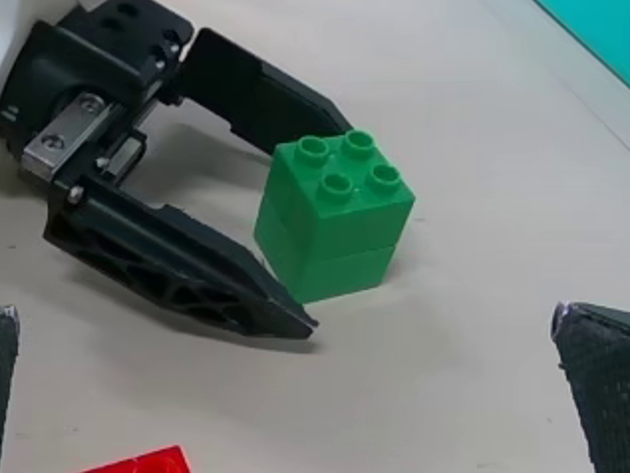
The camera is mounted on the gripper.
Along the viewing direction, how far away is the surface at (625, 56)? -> Approx. 364 mm.
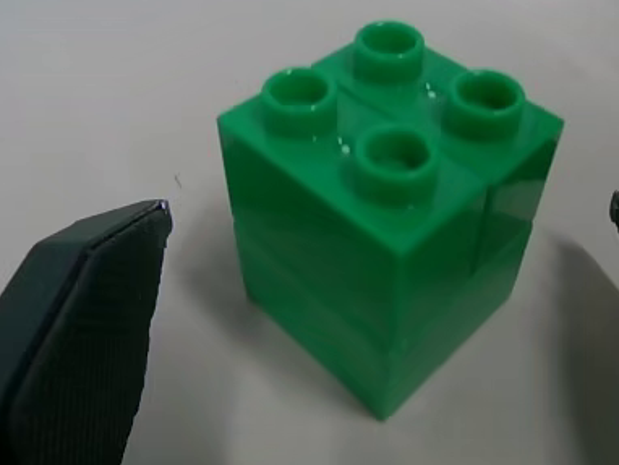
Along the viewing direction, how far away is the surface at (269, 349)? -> Approx. 94 mm.
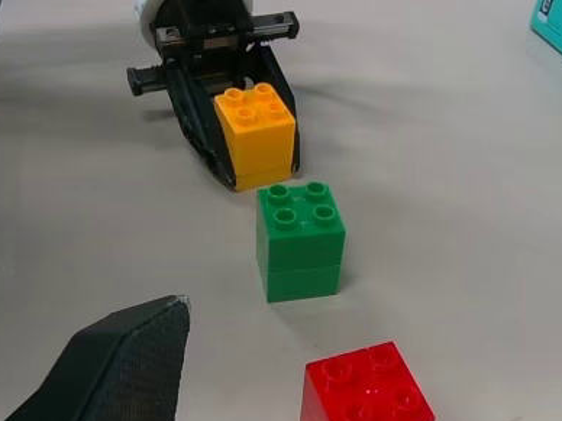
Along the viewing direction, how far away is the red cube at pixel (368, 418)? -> Approx. 148 mm.
